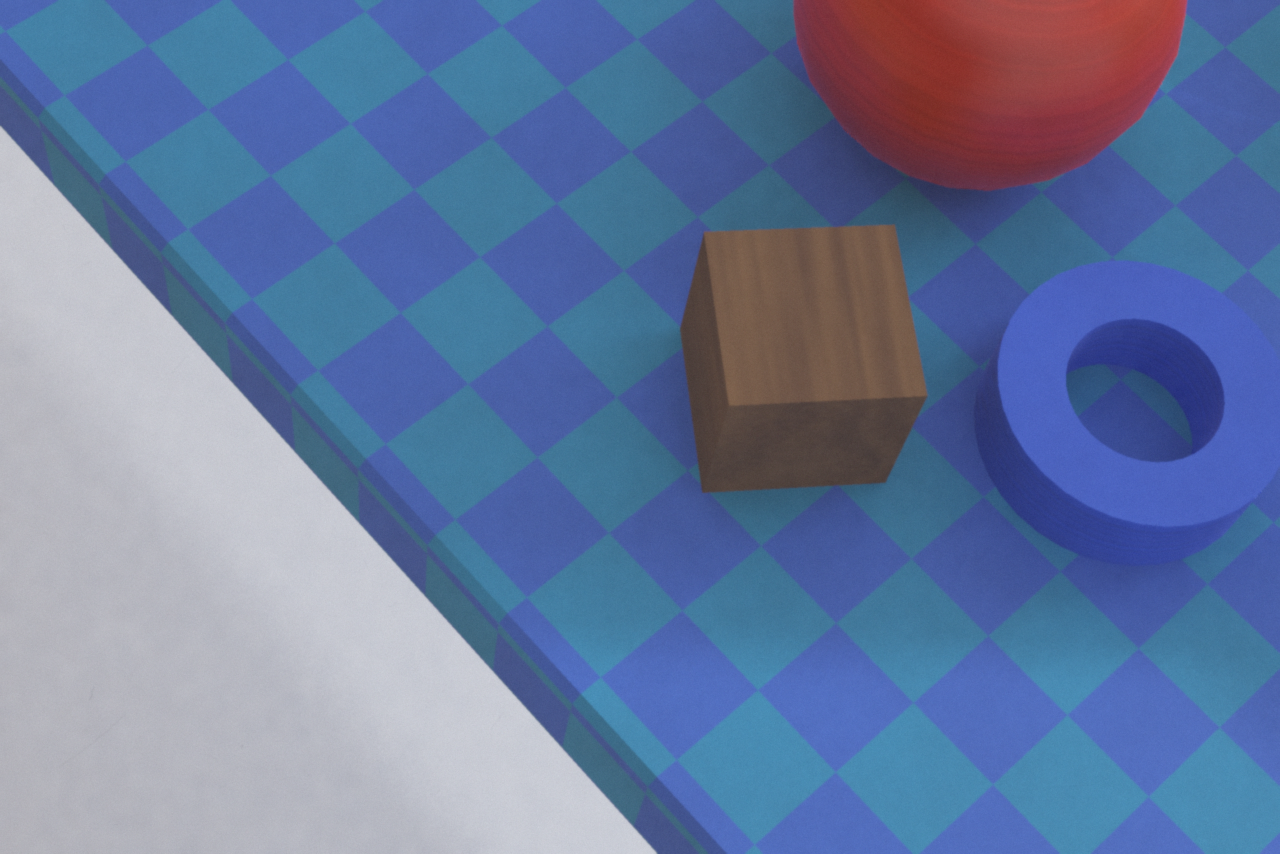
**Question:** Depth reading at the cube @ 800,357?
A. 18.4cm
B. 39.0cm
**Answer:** B

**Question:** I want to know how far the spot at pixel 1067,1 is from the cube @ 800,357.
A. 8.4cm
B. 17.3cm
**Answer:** A

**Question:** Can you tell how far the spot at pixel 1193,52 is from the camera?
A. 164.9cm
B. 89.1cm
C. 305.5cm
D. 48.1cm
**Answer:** D

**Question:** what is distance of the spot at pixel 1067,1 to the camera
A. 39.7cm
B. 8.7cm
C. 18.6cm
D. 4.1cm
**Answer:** A

